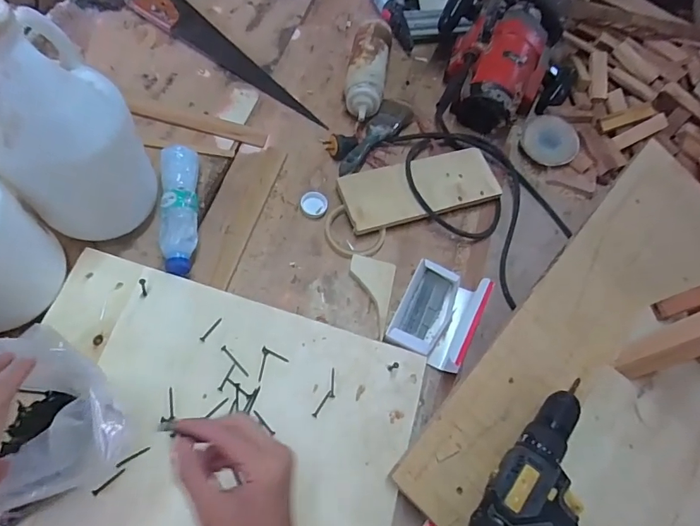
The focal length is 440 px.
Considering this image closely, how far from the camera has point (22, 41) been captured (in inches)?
15.03

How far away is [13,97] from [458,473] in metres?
0.60

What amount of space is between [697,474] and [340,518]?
0.46 metres

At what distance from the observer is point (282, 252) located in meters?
0.64

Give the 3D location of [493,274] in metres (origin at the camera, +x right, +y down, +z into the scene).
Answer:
(0.224, 0.017, 0.686)

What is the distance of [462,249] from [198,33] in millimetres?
595

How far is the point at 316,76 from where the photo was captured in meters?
0.78

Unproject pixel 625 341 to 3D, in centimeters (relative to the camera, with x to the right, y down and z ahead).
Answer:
(38.3, 10.9, 60.8)

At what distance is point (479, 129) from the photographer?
78.7 cm

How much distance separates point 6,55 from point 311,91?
469 mm

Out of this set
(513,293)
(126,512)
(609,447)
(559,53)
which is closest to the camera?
(126,512)

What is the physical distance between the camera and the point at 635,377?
59.0cm

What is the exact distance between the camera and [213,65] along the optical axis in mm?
752

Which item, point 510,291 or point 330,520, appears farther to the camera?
point 510,291

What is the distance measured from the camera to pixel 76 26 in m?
0.73

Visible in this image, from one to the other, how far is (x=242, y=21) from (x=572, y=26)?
64.6 cm

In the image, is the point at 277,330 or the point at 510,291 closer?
the point at 277,330

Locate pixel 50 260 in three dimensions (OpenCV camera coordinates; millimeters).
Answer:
(-356, -3, 519)

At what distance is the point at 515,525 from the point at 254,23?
86.6 cm

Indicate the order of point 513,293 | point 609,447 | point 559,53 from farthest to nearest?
point 559,53 → point 513,293 → point 609,447

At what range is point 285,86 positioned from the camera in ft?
2.49

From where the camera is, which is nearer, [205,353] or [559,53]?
[205,353]

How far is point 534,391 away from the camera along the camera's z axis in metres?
0.57
